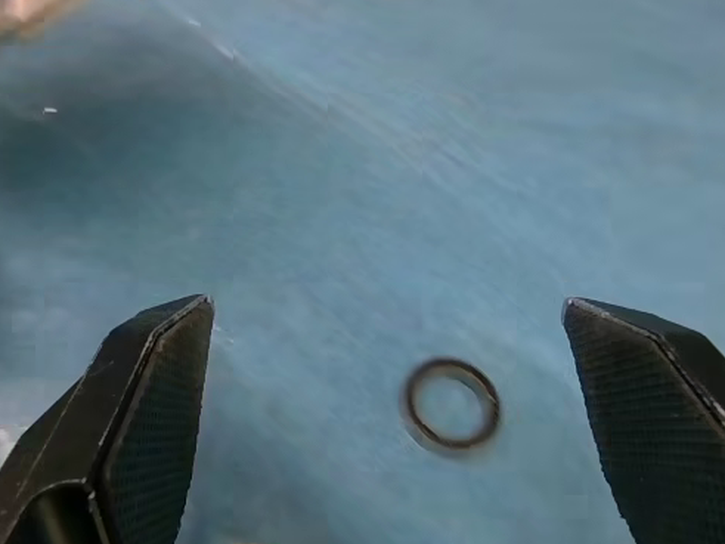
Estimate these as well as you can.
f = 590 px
- What's the camera's distance to the spot at pixel column 183, row 30?
a: 19 cm b: 64 cm c: 35 cm
- a: 19 cm
- In this image, is the spot at pixel column 186, row 209 over 20 cm away from the camera?
a: No b: Yes
- a: No
- how far is the spot at pixel column 430, row 286 from the spot at pixel column 488, row 95 in real life
a: 5 cm b: 8 cm c: 25 cm d: 14 cm
- b: 8 cm
- In terms of distance to the camera, which is greater: the spot at pixel column 205, row 352 or the spot at pixel column 430, row 286?
a: the spot at pixel column 205, row 352 b: the spot at pixel column 430, row 286
- b: the spot at pixel column 430, row 286
- What's the depth of the spot at pixel column 488, row 95 in this frame?
a: 19 cm b: 13 cm c: 6 cm d: 9 cm
- a: 19 cm
- Camera distance of the spot at pixel column 340, row 410?
a: 12 cm b: 3 cm c: 6 cm d: 1 cm
- a: 12 cm
